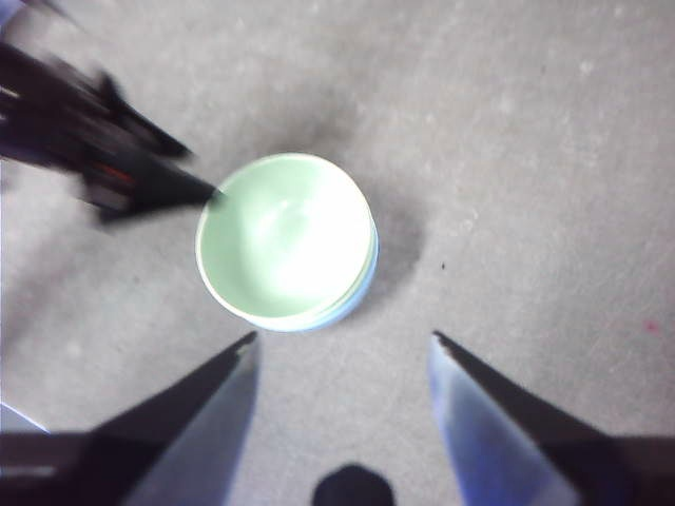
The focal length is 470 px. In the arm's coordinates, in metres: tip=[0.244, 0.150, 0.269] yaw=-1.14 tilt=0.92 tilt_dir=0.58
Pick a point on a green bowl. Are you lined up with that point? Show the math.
Green bowl: at (285, 242)
Where the gripper would land if lowered straight down: (408, 463)
Offset right in the image ≈ -0.098 m
Offset up in the image ≈ 0.178 m
Image right, in the arm's axes = (cos(yaw), sin(yaw)) = (cos(-1.14), sin(-1.14)) = (0.418, -0.909)
Image up, in the arm's axes = (-sin(yaw), cos(yaw)) = (0.909, 0.418)
Move = offset right × image right + offset up × image up = -0.098 × (0.418, -0.909) + 0.178 × (0.909, 0.418) = (0.121, 0.163) m
Goal = tip + move = (0.244, 0.150) + (0.121, 0.163) = (0.365, 0.313) m
Distance to move = √(0.121² + 0.163²) = 0.203 m
Lined up (within 0.02 m)? 0.203 ≥ 0.02, so no
